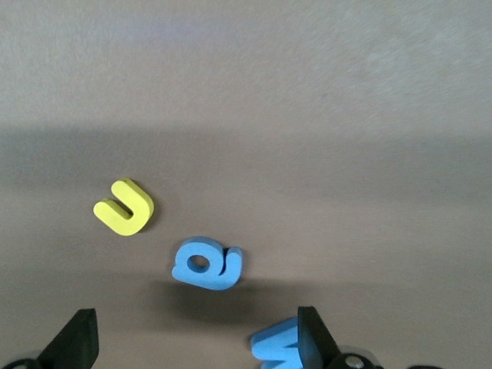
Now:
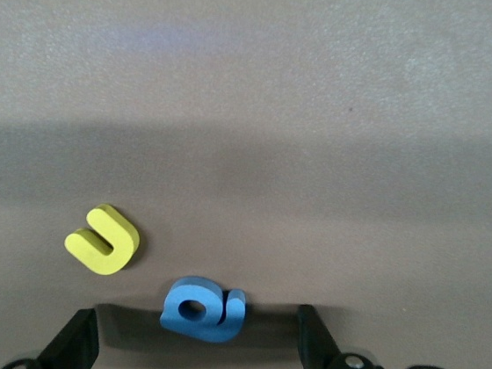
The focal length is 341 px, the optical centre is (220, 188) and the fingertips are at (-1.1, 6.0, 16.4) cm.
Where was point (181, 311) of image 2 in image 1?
[189, 264]
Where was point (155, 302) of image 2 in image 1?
[168, 258]
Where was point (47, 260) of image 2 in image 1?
[77, 225]
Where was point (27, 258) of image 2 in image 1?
[61, 224]
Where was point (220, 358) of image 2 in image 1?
[222, 305]
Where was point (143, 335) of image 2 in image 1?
[158, 286]
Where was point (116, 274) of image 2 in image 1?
[135, 235]
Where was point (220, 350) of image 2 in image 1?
[222, 295]
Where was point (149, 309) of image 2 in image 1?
[163, 264]
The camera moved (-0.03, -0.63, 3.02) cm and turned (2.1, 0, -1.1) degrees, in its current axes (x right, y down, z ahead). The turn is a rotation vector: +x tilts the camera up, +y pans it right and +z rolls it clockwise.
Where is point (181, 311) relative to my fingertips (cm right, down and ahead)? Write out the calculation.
In image 1: (189, 264)
Lens distortion: small
Without the rotation = (189, 264) rotated by (-2.1, 0, 1.1) degrees = (187, 277)
Shift in y = 277 - 311 = -34 px
Pixels from centre = 277 - 188 = 89 px
Depth = (focal length * move down - pixels from centre * move ahead) / shift = (341 * (-0.63) - 89 * 3.02) / (-34) = (-214.83 - 268.78) / (-34) = -483.61 / (-34) = 14.2 cm
Right of the camera = (x - centre x) * depth / focal length = (181 - 220) * 14.2 / 341 = -1.6 cm
Down from the camera = (y - centre y) * depth / focal length = (311 - 188) * 14.2 / 341 = 5.1 cm
From the fingertips = (right, down, depth) - fingertips = (-1.6, 5.1, 14.2) - (-1.1, 6.0, 16.4) = (-0.5, -0.9, -2.2) cm
Would the fingertips close on that exact spot? maybe
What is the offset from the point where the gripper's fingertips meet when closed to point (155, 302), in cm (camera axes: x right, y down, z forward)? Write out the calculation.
In image 1: (168, 258)
Lens distortion: small
Without the rotation = (168, 258) rotated by (-2.1, 0, 1.1) degrees = (166, 270)
Shift in y = 270 - 302 = -32 px
Pixels from centre = 270 - 188 = 82 px
Depth = (focal length * move down - pixels from centre * move ahead) / shift = (341 * (-0.63) - 82 * 3.02) / (-32) = (-214.83 - 247.64) / (-32) = -462.47 / (-32) = 14.5 cm
Right of the camera = (x - centre x) * depth / focal length = (155 - 220) * 14.5 / 341 = -2.8 cm
Down from the camera = (y - centre y) * depth / focal length = (302 - 188) * 14.5 / 341 = 4.8 cm
From the fingertips = (right, down, depth) - fingertips = (-2.8, 4.8, 14.5) - (-1.1, 6.0, 16.4) = (-1.7, -1.2, -1.9) cm
Would the fingertips close on that exact spot? maybe
